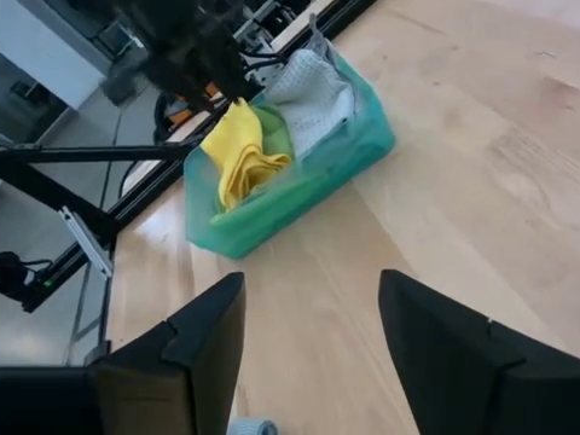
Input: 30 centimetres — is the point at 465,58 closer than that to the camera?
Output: No.
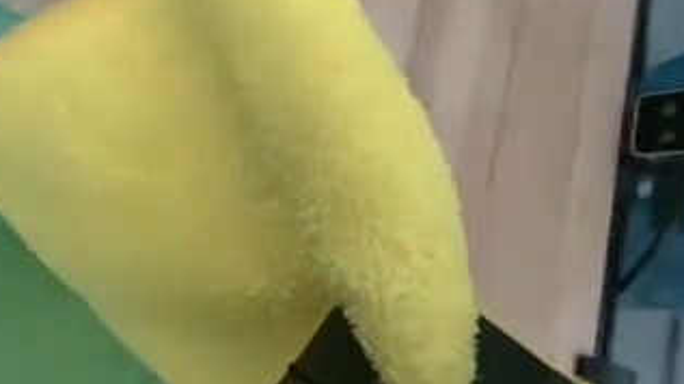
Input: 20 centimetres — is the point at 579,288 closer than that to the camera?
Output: No.
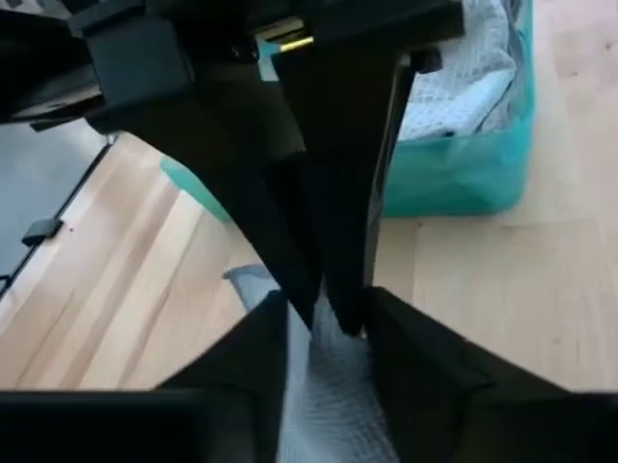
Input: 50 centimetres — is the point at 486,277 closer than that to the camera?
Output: Yes.
